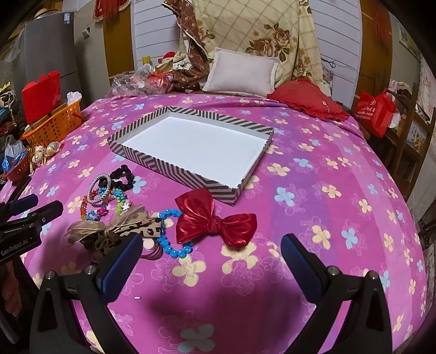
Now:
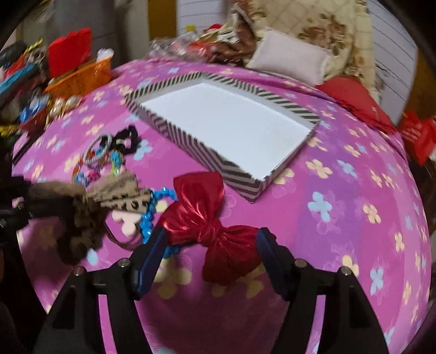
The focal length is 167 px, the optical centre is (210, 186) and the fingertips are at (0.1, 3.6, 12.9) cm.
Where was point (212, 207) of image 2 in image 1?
[209, 210]
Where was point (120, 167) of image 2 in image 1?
[125, 202]
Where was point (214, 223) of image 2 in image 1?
[214, 219]
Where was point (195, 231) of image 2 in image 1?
[203, 227]
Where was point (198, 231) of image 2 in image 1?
[205, 226]
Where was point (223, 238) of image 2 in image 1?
[225, 226]
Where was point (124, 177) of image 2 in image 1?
[136, 210]
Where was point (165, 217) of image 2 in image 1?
[178, 225]
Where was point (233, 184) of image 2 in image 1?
[216, 196]
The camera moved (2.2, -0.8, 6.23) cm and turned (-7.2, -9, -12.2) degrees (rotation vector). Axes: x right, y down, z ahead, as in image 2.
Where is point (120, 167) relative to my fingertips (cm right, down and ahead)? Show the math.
In image 1: (125, 202)
Lens distortion: noticeable, but triangulation still works here
Corrected for the turn = (125, 202) rotated by (7.2, 9, 12.2) degrees = (156, 166)
Shift in x = 156 - 120 = 36 px
Pixels from centre = 156 - 210 = -54 px
Depth = (focal length * move right - pixels from centre * move ahead) / shift = (167 * 2.2 - (-54) * 6.23) / 36 = (367.4 - (-336.42)) / 36 = 703.82 / 36 = 19.6 cm
Right of the camera: about -11.9 cm
Down from the camera: about -2.4 cm
From the fingertips = (right, down, depth) - fingertips = (-11.9, -2.4, 19.6) - (0.1, 3.6, 12.9) = (-12.0, -6.0, 6.7) cm
Is that point where the fingertips would close? no
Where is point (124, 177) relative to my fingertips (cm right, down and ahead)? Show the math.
In image 1: (136, 210)
Lens distortion: small
Corrected for the turn = (136, 210) rotated by (7.2, 9, 12.2) degrees = (165, 176)
Shift in x = 165 - 124 = 41 px
Pixels from centre = 165 - 210 = -45 px
Depth = (focal length * move right - pixels from centre * move ahead) / shift = (167 * 2.2 - (-45) * 6.23) / 41 = (367.4 - (-280.35)) / 41 = 647.75 / 41 = 15.8 cm
Right of the camera: about -9.0 cm
Down from the camera: about -0.9 cm
From the fingertips = (right, down, depth) - fingertips = (-9.0, -0.9, 15.8) - (0.1, 3.6, 12.9) = (-9.1, -4.5, 2.9) cm
Is that point where the fingertips would close? no
